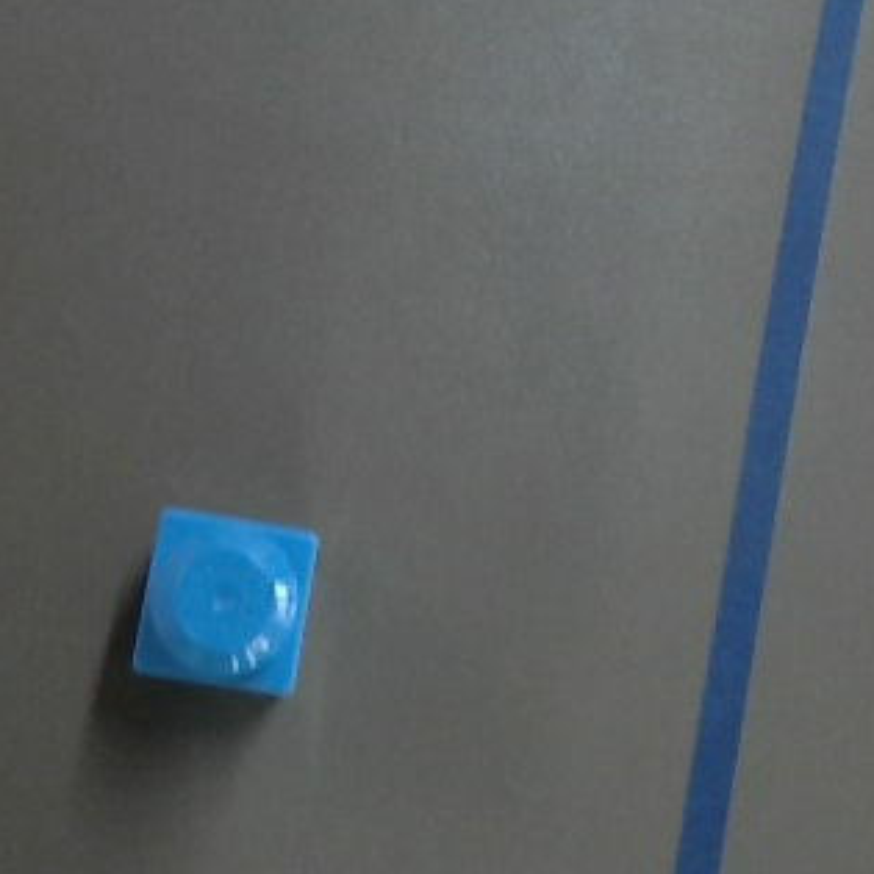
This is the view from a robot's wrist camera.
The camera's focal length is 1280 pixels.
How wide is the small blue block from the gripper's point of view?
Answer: 3.0 centimetres
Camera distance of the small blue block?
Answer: 23.8 centimetres
